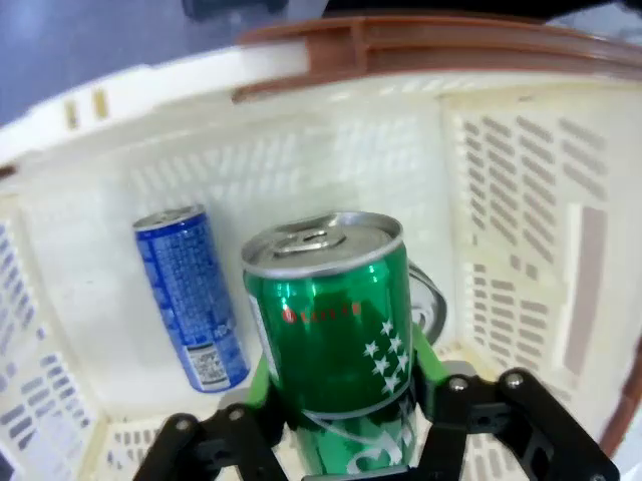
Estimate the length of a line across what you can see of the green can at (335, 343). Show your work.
Real span ≈ 4.7 cm
Edges: (264, 355), (411, 332)
Span in pixels = √((411 - 264)² + (355 - 332)²) = 149 px
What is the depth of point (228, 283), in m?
0.28
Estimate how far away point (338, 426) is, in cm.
10.7
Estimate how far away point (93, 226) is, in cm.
23.9
